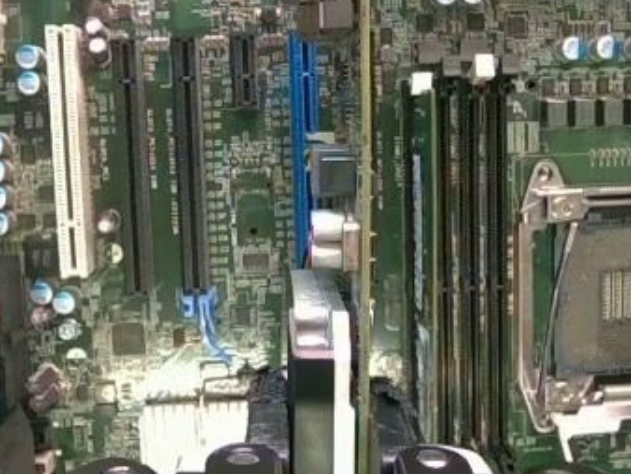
The depth of the surface at (234, 159) is 26.0 centimetres.
Looking through the camera, the surface at (497, 256) is about 27.2 centimetres away.
Measured from the camera, the surface at (62, 340) is 26.5 centimetres away.
